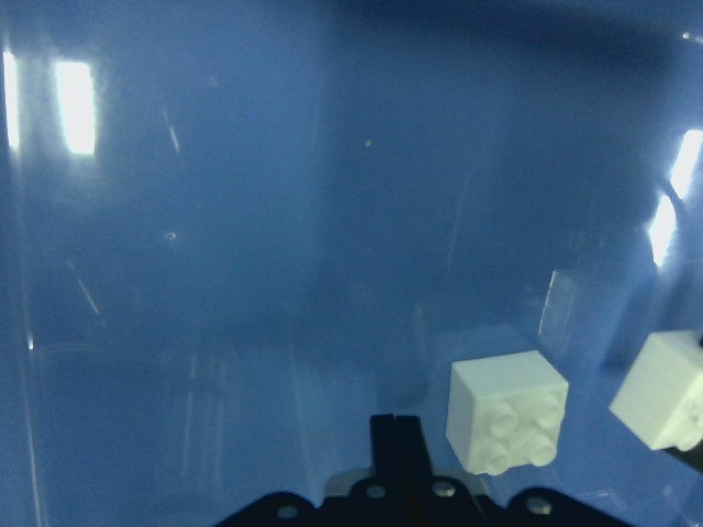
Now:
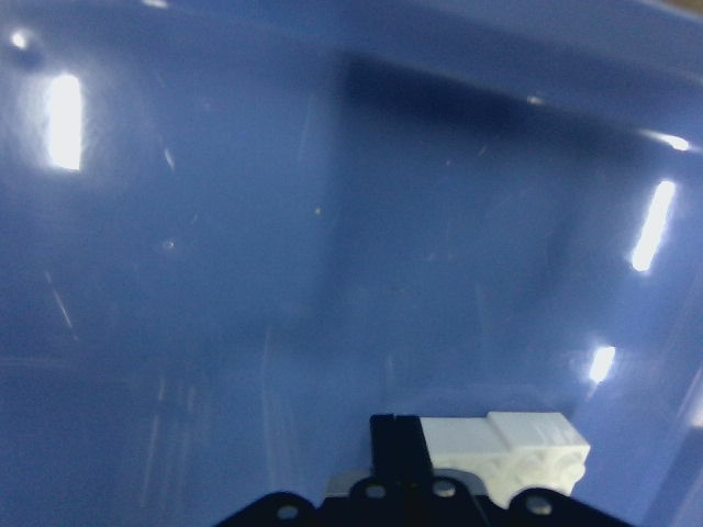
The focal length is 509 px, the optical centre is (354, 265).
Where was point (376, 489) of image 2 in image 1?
on the gripper
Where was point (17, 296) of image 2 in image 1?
[44, 287]
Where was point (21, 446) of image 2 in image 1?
[64, 430]
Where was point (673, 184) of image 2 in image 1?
out of view
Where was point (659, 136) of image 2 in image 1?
out of view
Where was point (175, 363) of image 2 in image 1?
[203, 342]
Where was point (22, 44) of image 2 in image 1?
out of view
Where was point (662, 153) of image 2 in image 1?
out of view
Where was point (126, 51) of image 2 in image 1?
out of view
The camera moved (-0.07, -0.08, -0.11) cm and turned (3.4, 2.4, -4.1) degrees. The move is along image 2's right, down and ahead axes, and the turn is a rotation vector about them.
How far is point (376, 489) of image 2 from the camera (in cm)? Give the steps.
In image 1: it moves with the camera, so can't triangulate
Depth ~ 11.2 cm
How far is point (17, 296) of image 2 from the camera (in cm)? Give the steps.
In image 1: (44, 287)
Lens distortion: small
Corrected for the turn = (44, 287) rotated by (-3.4, -2.4, 4.1) degrees = (11, 295)
Shift in x = 11 - 17 = -6 px, too small to triangulate
Depth ~ 13.3 cm
